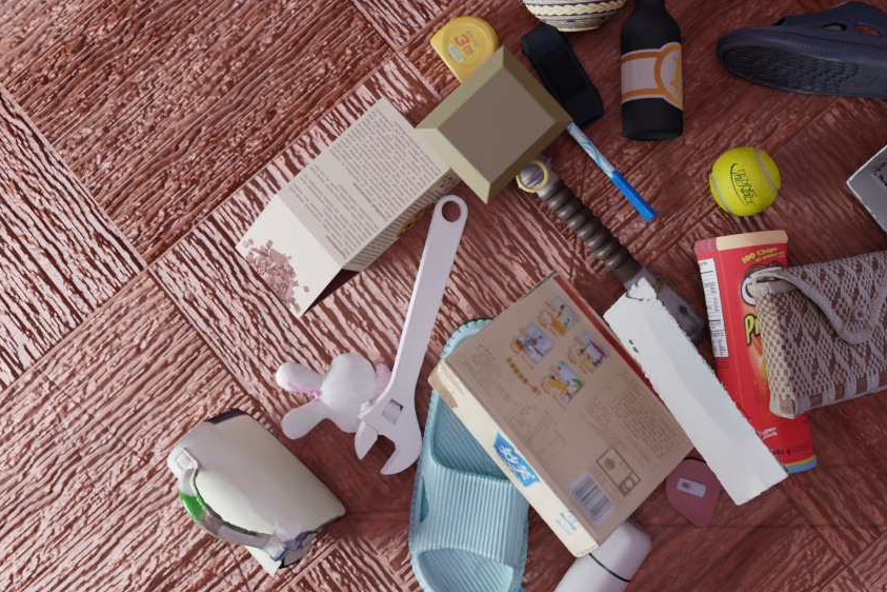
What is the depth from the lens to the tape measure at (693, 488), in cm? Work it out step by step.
Edge pixels: (670, 472), (713, 513)
Actual size parallel to the image plane ≈ 5.6 cm
Apparent size = √((713 − 670)² + (513 − 472)²) = 59 px
Focal length ≈ 970 px
Distance from the camera = focal length × actual size ÷ apparent size = 970 × 5.6 ÷ 59 = 92.1 cm
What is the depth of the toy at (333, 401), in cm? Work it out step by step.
Edge pixels: (275, 378), (390, 378)
Actual size parallel to the image plane ≈ 11.0 cm
Apparent size = 390 − 275 = 115 px
Distance from the camera = focal length × actual size ÷ apparent size = 970 × 11.0 ÷ 115 = 92.8 cm
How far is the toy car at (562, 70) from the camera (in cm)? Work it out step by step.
Edge pixels: (534, 28), (592, 122)
Actual size parallel to the image plane ≈ 10.9 cm
Apparent size = √((592 − 534)² + (122 − 28)²) = 110 px
Distance from the camera = focal length × actual size ÷ apparent size = 970 × 10.9 ÷ 110 = 96.1 cm
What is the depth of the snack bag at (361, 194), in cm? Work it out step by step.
Edge pixels: (264, 281), (421, 140)
Actual size parallel to the image plane ≈ 20.4 cm
Apparent size = √((421 − 264)² + (281 − 140)²) = 211 px
Distance from the camera = focal length × actual size ÷ apparent size = 970 × 20.4 ÷ 211 = 93.8 cm
